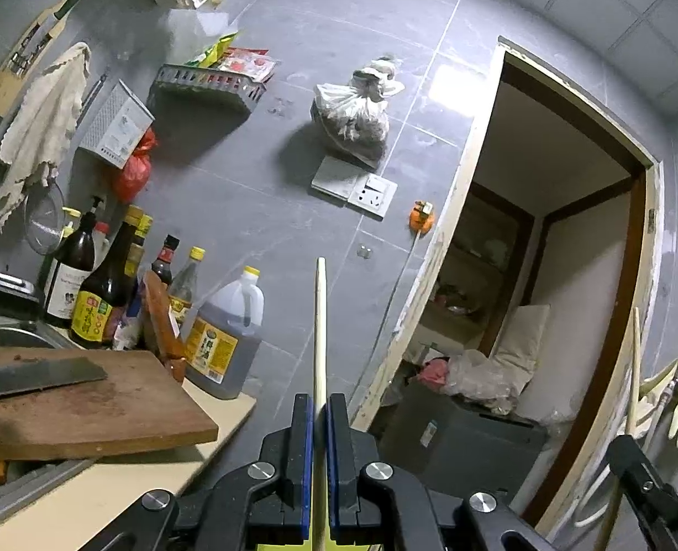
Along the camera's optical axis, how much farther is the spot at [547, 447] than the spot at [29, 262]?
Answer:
0.563 m
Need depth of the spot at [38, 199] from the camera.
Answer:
0.449 m
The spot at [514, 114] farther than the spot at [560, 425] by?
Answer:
0.402 m
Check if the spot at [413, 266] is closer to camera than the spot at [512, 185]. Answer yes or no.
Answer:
yes
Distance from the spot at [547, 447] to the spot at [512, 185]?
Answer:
1.580 m
